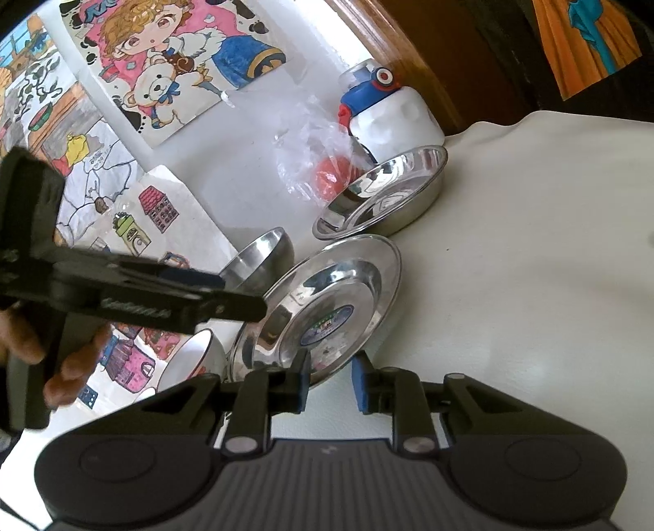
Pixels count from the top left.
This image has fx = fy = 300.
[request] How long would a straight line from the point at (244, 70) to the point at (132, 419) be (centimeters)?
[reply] About 47.5 centimeters
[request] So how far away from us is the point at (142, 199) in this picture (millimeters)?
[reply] About 342 millimeters
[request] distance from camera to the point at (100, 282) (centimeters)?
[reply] About 11.3 centimeters
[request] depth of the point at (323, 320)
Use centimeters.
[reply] About 20.2 centimeters
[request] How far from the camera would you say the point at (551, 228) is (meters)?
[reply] About 0.144 meters
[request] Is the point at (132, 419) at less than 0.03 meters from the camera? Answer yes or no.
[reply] No
